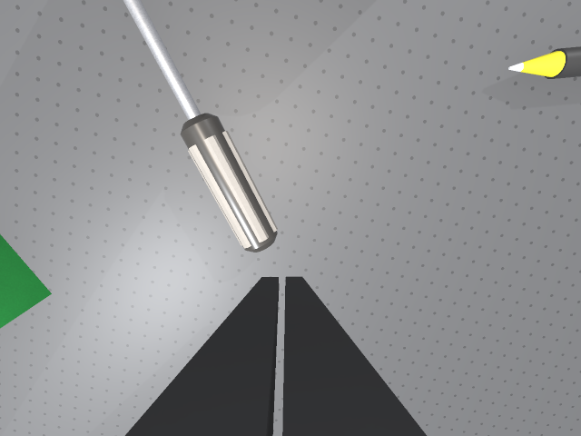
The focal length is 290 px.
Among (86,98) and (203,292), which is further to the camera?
(203,292)

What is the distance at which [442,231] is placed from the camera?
0.151 m

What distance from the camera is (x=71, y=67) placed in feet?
0.417

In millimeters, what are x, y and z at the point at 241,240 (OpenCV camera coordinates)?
(-22, 10, 132)

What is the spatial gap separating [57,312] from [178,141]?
0.118 metres

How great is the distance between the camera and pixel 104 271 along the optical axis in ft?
0.502

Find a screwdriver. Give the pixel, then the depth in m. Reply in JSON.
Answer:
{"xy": [212, 152], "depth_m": 0.120}

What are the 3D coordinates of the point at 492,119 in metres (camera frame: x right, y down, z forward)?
(0.096, -0.047, 0.137)

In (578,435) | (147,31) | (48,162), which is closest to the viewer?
(147,31)

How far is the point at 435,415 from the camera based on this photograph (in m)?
0.185

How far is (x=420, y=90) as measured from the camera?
0.133 meters

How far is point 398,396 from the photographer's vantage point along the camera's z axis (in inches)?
7.08

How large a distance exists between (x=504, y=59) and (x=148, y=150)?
6.64 inches

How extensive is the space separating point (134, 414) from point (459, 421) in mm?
206

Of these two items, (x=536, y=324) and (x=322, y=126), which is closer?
(x=322, y=126)

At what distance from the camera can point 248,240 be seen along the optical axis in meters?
0.131

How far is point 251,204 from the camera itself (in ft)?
0.419

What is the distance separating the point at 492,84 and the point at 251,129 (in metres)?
0.113
